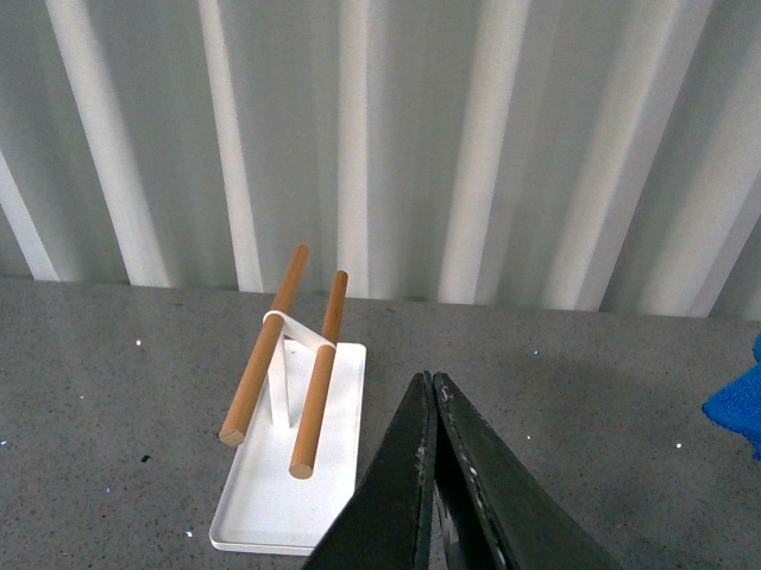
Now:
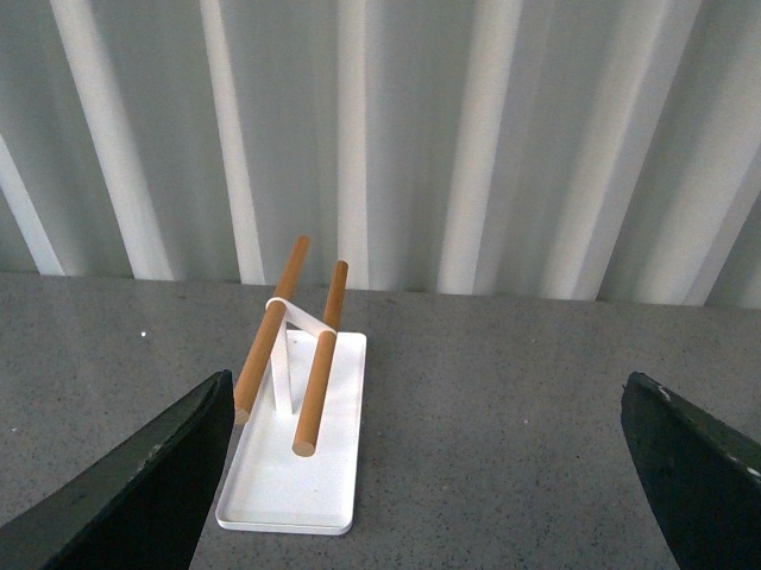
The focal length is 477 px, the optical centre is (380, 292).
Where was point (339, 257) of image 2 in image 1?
[339, 265]
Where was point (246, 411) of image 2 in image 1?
[241, 432]
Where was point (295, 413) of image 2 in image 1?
[293, 428]
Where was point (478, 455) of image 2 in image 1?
hidden
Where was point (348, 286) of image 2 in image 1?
[348, 295]
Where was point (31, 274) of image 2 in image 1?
[25, 280]
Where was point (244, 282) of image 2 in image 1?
[242, 289]
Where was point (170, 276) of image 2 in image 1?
[166, 282]
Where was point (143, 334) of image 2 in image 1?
[138, 343]
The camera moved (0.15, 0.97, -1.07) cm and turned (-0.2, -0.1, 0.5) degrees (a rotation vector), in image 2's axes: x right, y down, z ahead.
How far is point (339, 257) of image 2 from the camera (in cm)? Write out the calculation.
In image 1: (339, 265)
Lens distortion: small
Without the rotation = (339, 265) rotated by (0.2, 0.1, -0.5) degrees = (340, 264)
Shift in y = 264 − 257 = 7 px, too small to triangulate
Depth ≈ 68.0 cm
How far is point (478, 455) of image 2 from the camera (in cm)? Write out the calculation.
In image 1: hidden, so can't triangulate
Depth ≈ 43.9 cm
